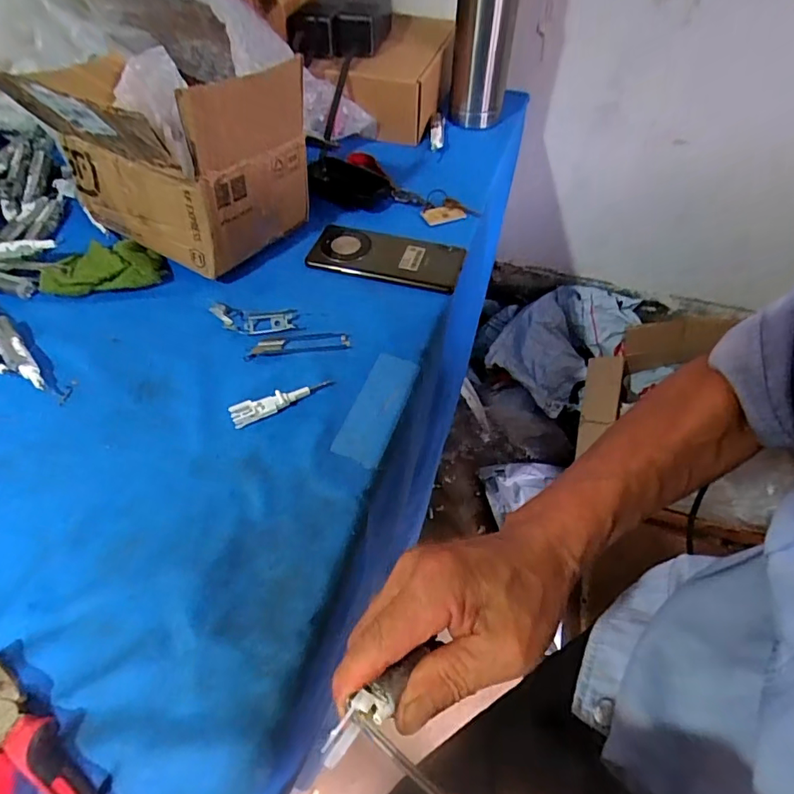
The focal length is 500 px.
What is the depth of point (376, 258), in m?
0.541
